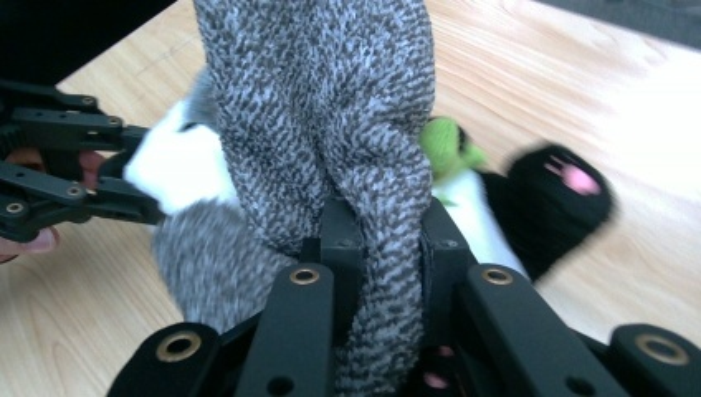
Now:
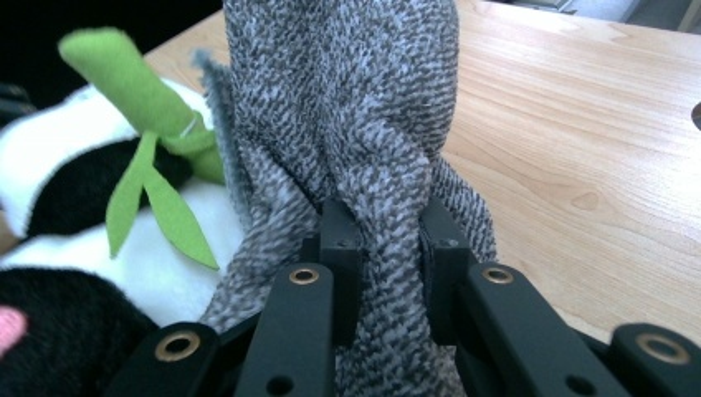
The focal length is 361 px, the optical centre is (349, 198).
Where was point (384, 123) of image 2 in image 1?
moved
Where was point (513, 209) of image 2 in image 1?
hidden
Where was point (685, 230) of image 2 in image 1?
out of view
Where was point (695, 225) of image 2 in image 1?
out of view
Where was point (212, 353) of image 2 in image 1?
on the gripper
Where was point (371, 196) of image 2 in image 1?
moved
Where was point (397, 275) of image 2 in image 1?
moved
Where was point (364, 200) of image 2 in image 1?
moved
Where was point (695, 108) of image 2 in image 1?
out of view
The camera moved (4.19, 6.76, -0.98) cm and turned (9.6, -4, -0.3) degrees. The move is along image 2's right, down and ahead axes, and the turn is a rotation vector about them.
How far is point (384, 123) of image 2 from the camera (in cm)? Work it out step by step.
Match in image 1: it moved, so can't triangulate
Depth by eye ≈ 8.7 cm
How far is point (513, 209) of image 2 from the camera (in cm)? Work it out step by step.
Match in image 1: hidden, so can't triangulate
Depth by eye ≈ 21.3 cm
